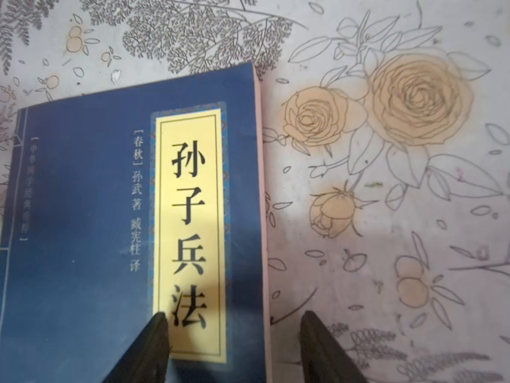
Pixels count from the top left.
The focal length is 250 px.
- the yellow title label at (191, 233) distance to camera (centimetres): 10
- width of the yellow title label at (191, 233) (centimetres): 3
